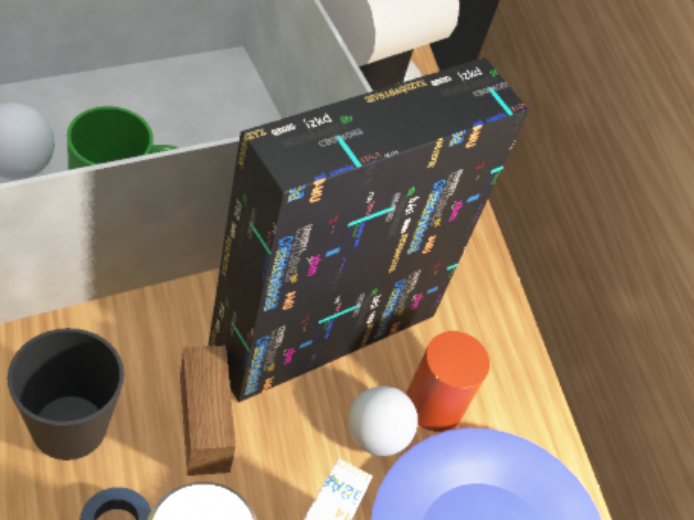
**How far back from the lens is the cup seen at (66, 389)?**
Approximately 842 mm.

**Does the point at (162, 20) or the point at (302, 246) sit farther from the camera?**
The point at (162, 20) is further away.

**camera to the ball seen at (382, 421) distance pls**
About 831 mm.

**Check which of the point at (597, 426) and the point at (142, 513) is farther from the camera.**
The point at (597, 426), I'd say.

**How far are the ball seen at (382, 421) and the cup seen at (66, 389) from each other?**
It's about 248 mm.

